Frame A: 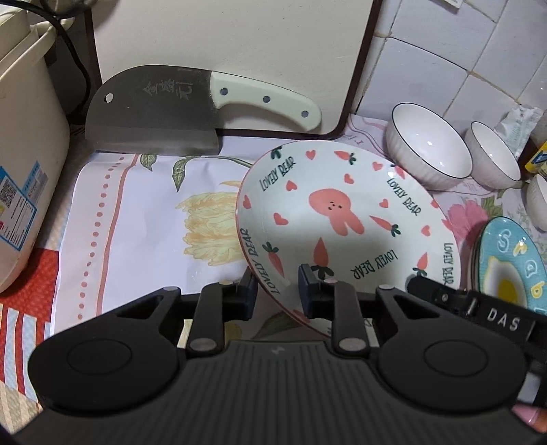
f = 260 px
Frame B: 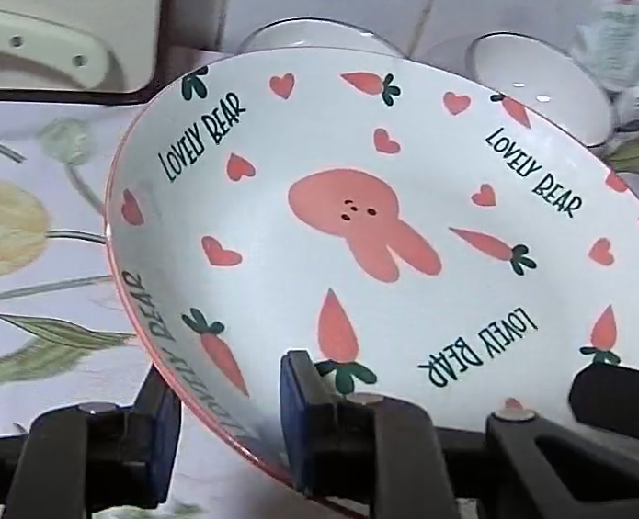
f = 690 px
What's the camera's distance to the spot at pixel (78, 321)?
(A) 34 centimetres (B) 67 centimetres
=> A
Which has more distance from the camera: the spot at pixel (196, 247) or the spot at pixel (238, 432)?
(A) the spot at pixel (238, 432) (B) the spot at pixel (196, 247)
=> B
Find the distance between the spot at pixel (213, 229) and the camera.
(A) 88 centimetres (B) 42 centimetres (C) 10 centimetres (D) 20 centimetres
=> D
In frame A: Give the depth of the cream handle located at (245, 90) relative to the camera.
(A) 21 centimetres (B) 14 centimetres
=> A
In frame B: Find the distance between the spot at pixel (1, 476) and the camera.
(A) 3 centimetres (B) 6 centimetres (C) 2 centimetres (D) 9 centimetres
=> D
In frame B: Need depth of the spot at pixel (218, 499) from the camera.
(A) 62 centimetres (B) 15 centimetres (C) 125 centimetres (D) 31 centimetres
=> D
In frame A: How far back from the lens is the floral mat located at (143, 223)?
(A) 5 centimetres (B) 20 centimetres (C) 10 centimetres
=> B
